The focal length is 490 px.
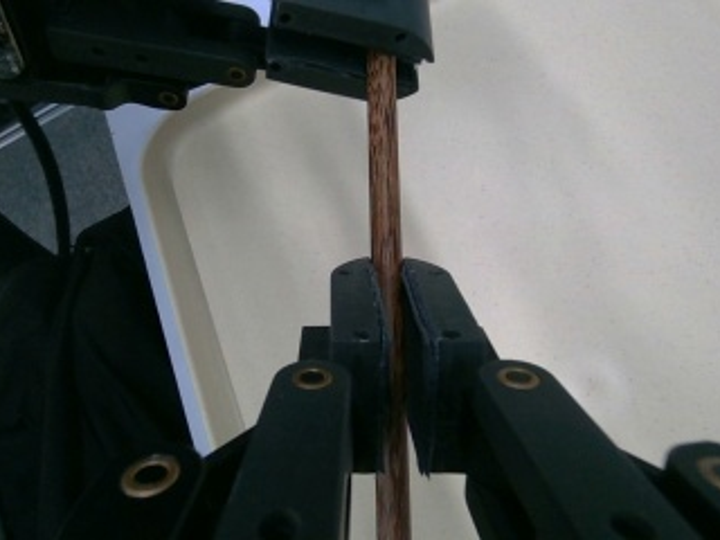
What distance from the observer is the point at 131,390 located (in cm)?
28.7

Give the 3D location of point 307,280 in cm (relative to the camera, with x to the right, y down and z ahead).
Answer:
(-2.2, 0.4, 20.5)

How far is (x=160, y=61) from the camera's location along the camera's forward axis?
12.6cm

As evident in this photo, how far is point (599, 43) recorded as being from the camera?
0.687ft

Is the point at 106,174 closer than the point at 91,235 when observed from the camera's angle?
No

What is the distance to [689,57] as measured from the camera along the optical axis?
0.652 ft

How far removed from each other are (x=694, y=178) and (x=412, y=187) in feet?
0.343

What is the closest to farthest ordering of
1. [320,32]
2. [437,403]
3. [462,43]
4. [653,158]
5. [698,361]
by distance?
[437,403]
[320,32]
[698,361]
[653,158]
[462,43]

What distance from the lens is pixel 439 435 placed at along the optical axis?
7.7cm

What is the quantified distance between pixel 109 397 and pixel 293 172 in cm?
18.1

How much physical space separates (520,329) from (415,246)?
0.052 meters

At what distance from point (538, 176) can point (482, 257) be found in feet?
0.133

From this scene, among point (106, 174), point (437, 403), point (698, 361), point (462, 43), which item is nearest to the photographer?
point (437, 403)

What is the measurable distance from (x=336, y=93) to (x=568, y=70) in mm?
128

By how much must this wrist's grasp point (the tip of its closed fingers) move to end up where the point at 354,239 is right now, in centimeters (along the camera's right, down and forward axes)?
(-0.8, -1.9, 9.4)

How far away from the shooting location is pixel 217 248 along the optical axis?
0.219 metres

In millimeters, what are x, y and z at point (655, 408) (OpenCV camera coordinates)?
(98, 46, 165)

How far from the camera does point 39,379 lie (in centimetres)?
29.7

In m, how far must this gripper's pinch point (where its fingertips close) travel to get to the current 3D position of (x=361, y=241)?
0.095

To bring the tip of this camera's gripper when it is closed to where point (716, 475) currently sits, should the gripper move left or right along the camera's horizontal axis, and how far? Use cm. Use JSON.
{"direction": "right", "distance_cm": 3.3}

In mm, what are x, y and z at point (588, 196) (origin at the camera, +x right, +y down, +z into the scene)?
(88, -28, 191)

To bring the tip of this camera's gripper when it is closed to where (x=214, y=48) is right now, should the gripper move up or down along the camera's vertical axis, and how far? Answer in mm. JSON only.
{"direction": "up", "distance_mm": 65}

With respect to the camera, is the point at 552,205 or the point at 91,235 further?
the point at 91,235

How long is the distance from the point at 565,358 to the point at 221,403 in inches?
5.10

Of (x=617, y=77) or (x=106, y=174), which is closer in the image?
(x=617, y=77)

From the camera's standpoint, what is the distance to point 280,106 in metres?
0.236

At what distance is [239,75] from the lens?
13.3cm
